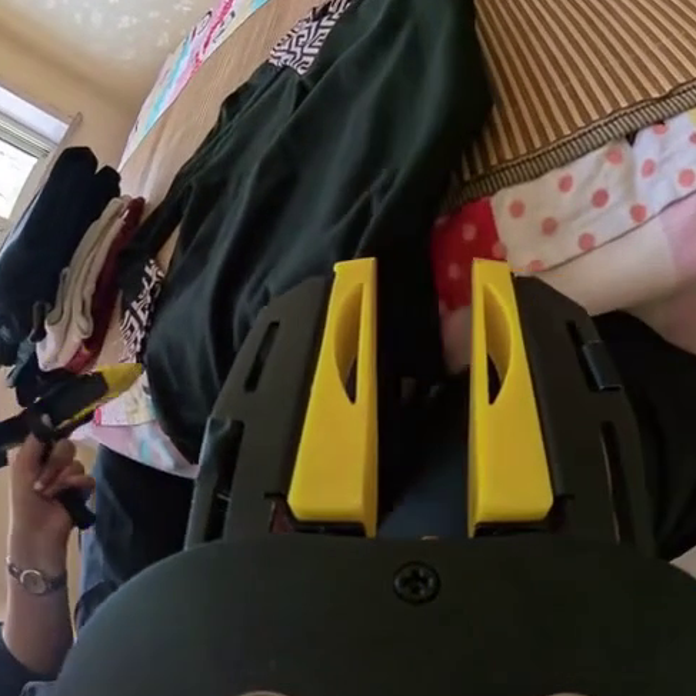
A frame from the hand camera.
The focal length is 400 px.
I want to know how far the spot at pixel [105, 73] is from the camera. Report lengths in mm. Around 1738 millimetres
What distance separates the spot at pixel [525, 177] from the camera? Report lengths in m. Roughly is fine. Around 0.20 metres
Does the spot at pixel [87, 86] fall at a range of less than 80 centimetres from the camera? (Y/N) N
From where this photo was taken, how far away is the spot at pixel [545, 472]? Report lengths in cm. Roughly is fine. Around 6 centimetres
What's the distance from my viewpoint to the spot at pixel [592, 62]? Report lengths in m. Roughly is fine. Around 0.17 metres
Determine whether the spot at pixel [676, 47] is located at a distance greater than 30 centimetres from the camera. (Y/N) N
